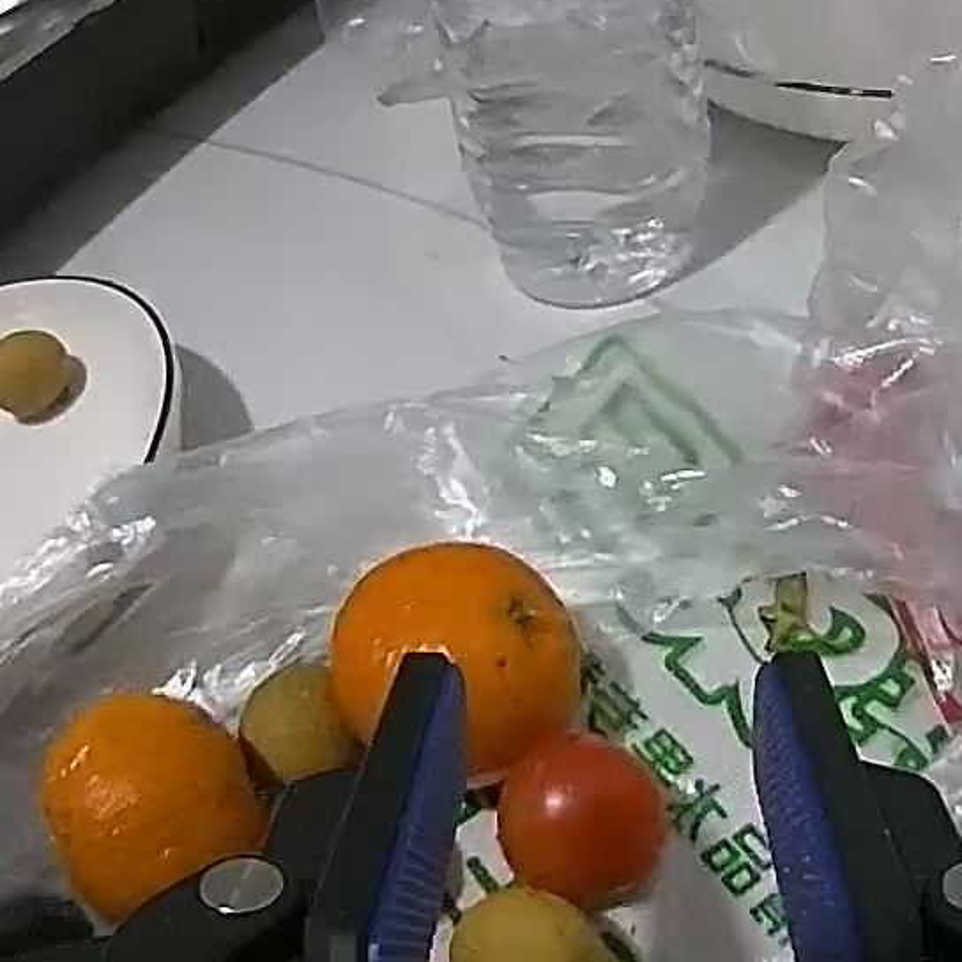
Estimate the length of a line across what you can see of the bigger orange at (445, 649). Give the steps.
True size: about 4.3 cm
Edge pixels: (338, 615), (579, 693)
Size in pixels = sqrt((579 - 338)^2 + (693 - 615)^2) = 253 px
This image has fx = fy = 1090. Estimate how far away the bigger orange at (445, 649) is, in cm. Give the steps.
Depth = focal length * true size / size in pixels = 1090 * 4.3 / 253 = 18.5 cm
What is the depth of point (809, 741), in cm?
10.0
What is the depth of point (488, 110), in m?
0.267
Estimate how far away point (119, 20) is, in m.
0.389
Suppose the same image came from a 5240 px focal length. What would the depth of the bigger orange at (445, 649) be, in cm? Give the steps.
Depth = focal length * true size / size in pixels = 5240 * 4.3 / 253 = 89.1 cm
